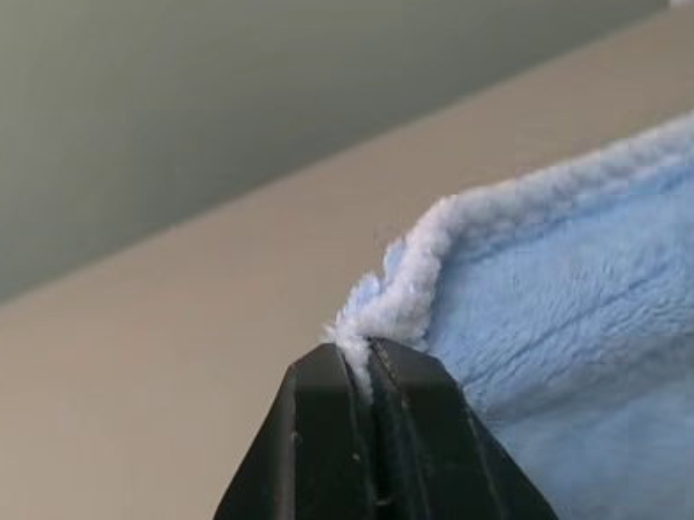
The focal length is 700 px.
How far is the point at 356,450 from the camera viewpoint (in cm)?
7.0

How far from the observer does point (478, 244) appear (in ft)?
0.35

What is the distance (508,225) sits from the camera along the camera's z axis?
110 mm

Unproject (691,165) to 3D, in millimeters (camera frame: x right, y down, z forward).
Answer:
(57, -16, 121)

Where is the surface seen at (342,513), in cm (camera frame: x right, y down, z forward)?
(0.0, 2.3, 6.3)

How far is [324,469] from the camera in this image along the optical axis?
0.07 meters

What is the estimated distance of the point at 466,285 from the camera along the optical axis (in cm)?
10.6

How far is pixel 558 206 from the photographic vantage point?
0.11m

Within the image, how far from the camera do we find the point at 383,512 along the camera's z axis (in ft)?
0.23

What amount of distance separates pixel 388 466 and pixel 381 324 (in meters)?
0.02

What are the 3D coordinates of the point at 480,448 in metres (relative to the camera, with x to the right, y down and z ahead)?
(0.013, 0.019, 0.071)

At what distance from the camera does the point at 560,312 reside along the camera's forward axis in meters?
0.11

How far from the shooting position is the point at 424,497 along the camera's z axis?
6.4 centimetres
